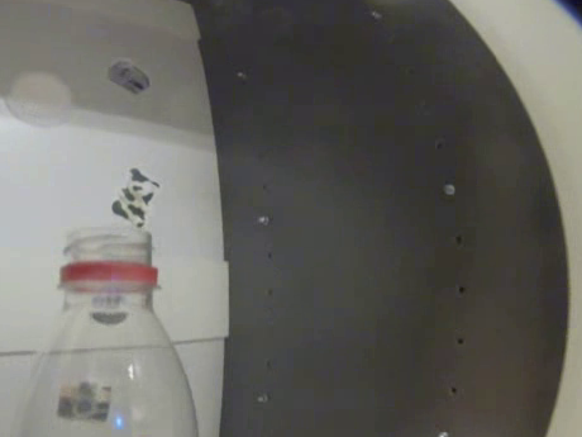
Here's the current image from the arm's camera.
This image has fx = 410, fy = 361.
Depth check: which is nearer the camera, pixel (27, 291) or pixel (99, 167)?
Closer: pixel (27, 291)
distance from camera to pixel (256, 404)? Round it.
13 inches.
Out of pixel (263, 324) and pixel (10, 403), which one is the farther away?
Pixel (263, 324), it's more distant.
